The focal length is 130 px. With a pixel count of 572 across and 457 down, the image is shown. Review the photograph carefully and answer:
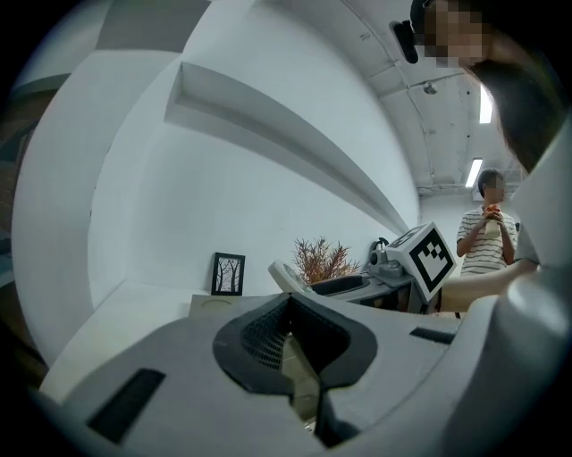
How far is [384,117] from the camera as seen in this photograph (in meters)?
1.246

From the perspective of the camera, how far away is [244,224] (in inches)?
19.88

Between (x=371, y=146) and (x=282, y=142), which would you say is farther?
(x=371, y=146)

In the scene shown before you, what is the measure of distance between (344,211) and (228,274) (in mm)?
795

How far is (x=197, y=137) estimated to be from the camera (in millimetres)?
380

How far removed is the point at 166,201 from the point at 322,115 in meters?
0.728

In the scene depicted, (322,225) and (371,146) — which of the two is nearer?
(322,225)

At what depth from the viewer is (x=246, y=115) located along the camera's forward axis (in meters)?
0.462

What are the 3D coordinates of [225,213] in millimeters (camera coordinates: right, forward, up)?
(-224, 463, 50)

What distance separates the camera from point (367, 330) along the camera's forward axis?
0.167ft

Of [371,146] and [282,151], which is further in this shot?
[371,146]

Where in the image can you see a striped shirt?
(485, 242)

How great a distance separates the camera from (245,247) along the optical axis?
1.670 ft

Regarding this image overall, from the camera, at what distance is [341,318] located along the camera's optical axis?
6.5cm

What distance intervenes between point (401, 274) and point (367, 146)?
1032 mm

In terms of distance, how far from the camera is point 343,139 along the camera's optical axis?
610 mm

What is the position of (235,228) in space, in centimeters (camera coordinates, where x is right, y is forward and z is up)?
(-19.4, 48.6, -0.2)

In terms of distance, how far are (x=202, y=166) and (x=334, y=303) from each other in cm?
53.3
